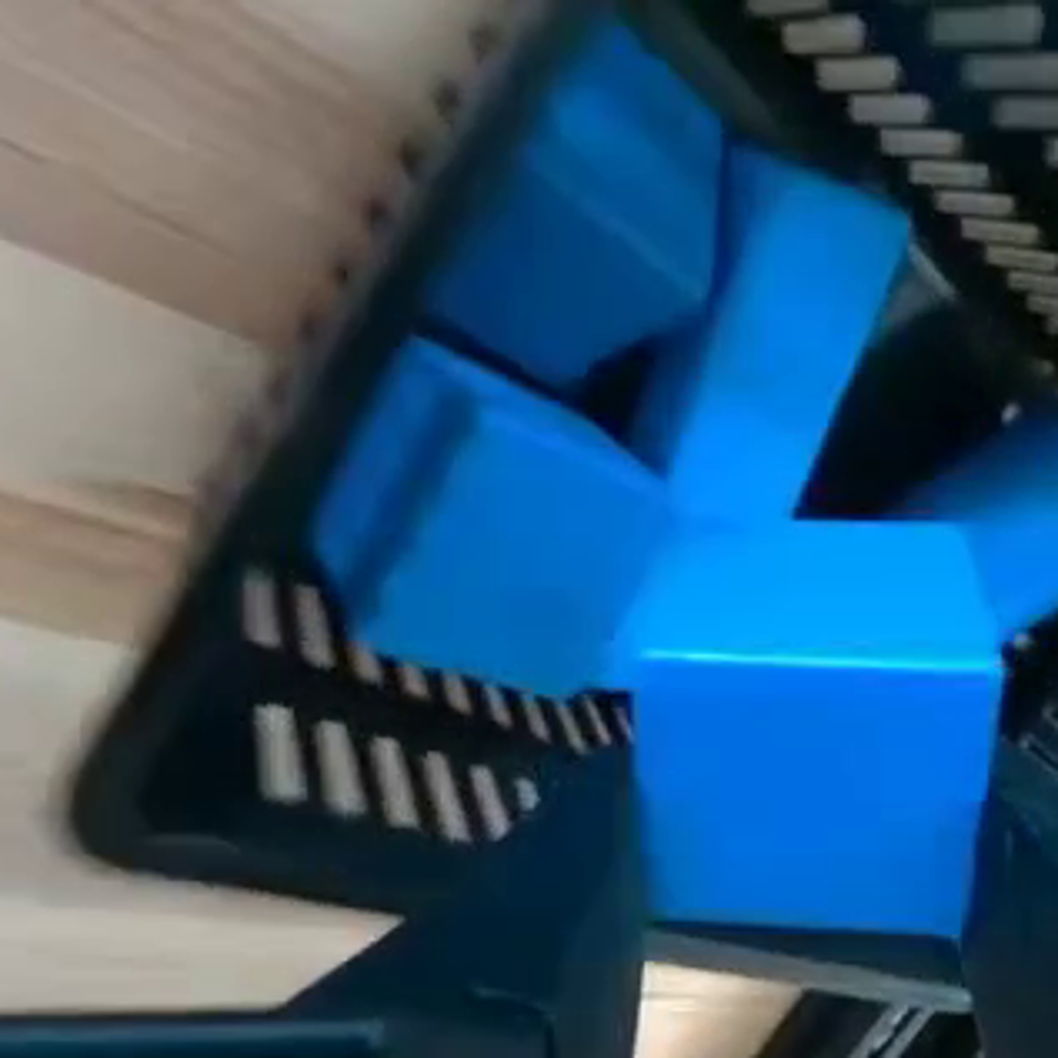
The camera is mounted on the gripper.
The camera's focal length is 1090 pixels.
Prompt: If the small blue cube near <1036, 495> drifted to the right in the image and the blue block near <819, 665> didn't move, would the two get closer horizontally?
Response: No.

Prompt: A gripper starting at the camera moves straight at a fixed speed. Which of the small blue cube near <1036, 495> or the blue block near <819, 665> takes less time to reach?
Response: The blue block.

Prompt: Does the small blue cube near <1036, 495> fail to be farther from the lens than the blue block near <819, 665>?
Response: No.

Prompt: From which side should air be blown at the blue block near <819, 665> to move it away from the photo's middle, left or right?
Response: Left.

